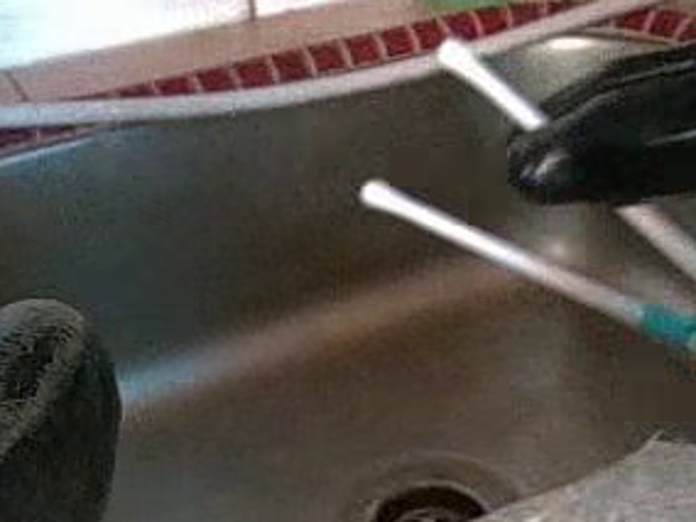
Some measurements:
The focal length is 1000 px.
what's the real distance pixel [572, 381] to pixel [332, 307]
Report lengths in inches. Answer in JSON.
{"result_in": 5.2}
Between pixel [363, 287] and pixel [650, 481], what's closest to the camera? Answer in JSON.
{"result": "pixel [650, 481]"}
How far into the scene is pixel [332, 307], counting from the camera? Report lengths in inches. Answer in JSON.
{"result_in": 20.9}
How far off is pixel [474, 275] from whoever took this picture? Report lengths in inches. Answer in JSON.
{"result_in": 22.0}
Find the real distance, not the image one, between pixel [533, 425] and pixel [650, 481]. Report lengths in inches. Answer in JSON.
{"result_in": 13.1}
